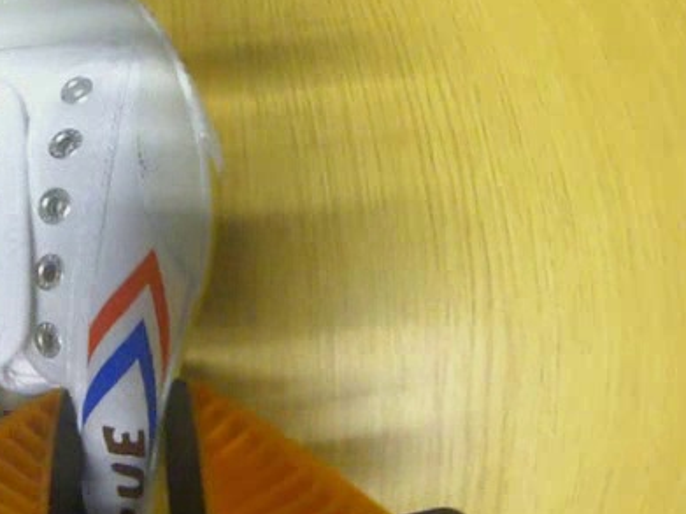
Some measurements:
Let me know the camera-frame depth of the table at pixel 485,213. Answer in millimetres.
roughly 186 millimetres
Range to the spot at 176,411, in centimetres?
roughly 12.9 centimetres
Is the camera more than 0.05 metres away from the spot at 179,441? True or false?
true
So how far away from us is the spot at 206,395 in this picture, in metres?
roughly 0.138 metres
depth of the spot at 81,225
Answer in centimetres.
roughly 12.1 centimetres
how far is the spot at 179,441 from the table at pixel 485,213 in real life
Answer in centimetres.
roughly 12.1 centimetres
